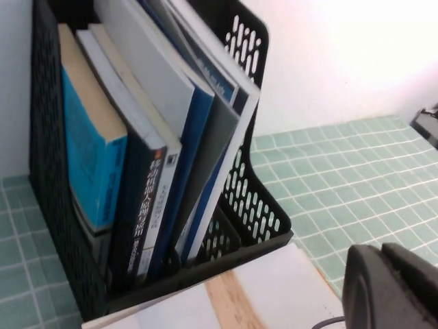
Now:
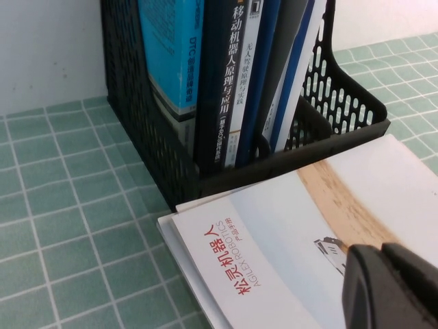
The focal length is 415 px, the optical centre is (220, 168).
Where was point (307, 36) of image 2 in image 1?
[219, 175]
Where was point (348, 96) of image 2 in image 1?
[261, 200]
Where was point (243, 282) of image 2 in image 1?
out of view
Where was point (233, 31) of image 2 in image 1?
[149, 177]
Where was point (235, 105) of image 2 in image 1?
[149, 228]
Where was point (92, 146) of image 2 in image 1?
[6, 234]
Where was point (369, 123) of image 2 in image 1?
[276, 230]
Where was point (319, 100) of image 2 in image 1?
[237, 197]
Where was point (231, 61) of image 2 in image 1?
[147, 198]
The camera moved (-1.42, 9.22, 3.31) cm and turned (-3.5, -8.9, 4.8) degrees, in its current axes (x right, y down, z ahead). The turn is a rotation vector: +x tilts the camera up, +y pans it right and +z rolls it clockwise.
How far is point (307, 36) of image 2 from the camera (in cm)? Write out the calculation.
Match in image 1: (219, 175)
Lens distortion: small
Corrected for the turn = (219, 175) rotated by (3.5, 8.9, -4.8) degrees = (283, 147)
Disparity in y = 147 - 36 = 111 px
Pixels from centre = 147 - 168 = -21 px
Depth = (focal length * move down - pixels from centre * move ahead) / disparity = (415 * 9.22 - (-21) * 3.31) / 111 = (3826.3 - (-69.51)) / 111 = 3895.81 / 111 = 35.1 cm
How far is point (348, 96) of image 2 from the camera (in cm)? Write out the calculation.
Match in image 1: (261, 200)
Lens distortion: small
Corrected for the turn = (261, 200) rotated by (3.5, 8.9, -4.8) degrees = (329, 169)
Disparity in y = 169 - 96 = 73 px
Pixels from centre = 169 - 168 = 1 px
Depth = (focal length * move down - pixels from centre * move ahead) / disparity = (415 * 9.22 - 1 * 3.31) / 73 = (3826.3 - 3.31) / 73 = 3822.99 / 73 = 52.4 cm
